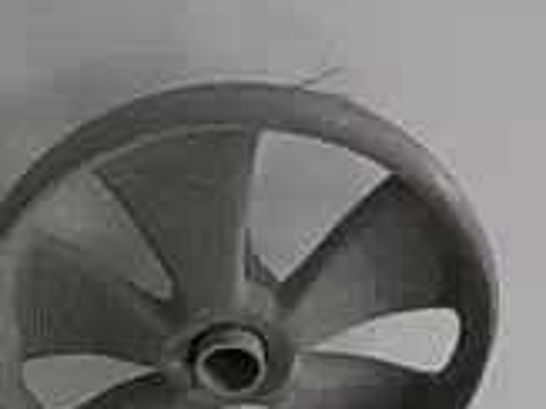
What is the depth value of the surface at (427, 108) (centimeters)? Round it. Roughly 44 cm
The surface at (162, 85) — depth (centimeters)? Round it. Roughly 41 cm
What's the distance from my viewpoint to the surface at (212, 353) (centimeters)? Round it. Roughly 37 cm
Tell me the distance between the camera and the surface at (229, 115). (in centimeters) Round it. Roughly 28 cm
